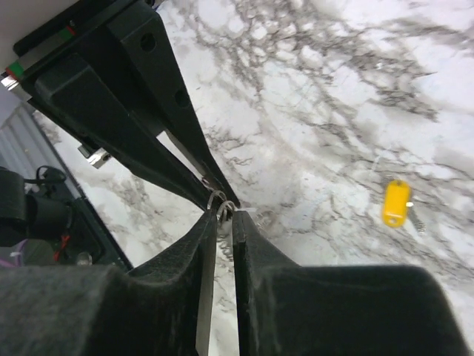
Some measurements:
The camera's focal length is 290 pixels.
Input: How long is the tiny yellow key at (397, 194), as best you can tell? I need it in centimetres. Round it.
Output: 5 cm
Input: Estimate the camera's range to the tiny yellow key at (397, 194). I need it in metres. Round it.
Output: 0.30 m
